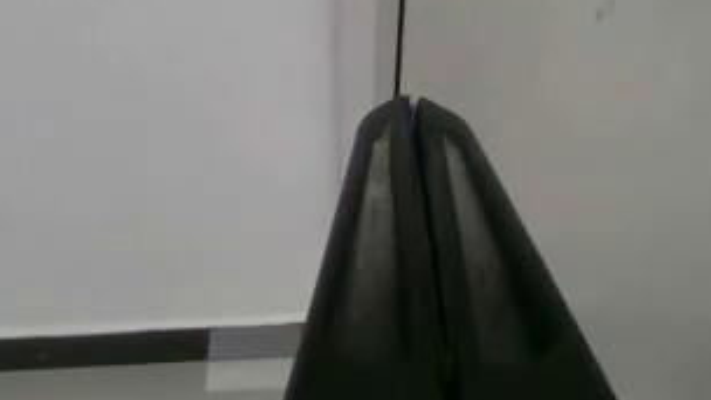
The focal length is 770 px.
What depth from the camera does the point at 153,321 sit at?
1.01 m

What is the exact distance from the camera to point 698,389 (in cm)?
63.9

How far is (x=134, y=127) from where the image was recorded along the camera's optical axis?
768mm

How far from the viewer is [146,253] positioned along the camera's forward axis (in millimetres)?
912

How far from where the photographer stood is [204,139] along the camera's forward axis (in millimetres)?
787

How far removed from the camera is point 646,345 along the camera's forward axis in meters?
0.57

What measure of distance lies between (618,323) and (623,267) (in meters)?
0.07

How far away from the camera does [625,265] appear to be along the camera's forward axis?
19.39 inches

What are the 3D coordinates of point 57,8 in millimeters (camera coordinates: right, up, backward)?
(-268, 171, -664)

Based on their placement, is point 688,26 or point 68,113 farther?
point 68,113

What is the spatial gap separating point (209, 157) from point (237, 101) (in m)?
0.08

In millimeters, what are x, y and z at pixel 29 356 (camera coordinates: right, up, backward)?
(-446, -212, -1032)

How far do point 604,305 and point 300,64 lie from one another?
1.202 ft

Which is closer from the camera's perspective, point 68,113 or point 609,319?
point 609,319

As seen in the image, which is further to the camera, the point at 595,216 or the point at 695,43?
the point at 595,216

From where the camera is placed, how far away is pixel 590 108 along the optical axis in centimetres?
38.4

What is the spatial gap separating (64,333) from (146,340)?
0.11m
